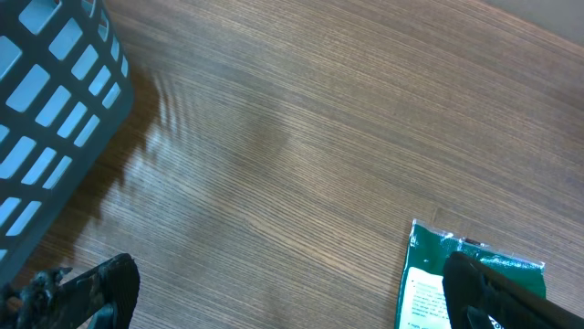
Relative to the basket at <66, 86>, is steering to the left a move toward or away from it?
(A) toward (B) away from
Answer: (A)
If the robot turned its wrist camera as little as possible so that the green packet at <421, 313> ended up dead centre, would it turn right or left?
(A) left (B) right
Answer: (B)
